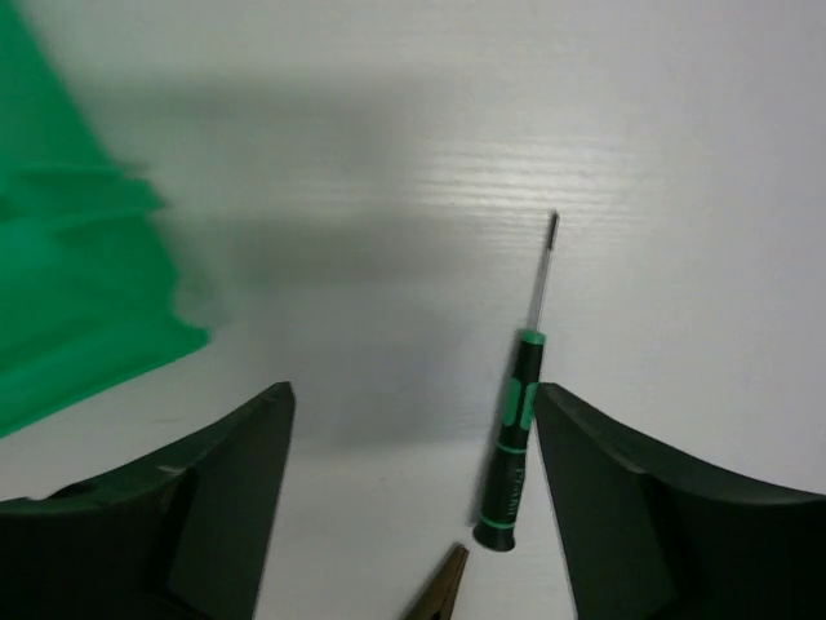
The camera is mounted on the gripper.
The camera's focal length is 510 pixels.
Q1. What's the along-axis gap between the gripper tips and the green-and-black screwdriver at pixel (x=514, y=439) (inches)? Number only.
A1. 1

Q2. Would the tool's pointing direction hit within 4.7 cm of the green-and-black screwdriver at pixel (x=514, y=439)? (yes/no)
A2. no

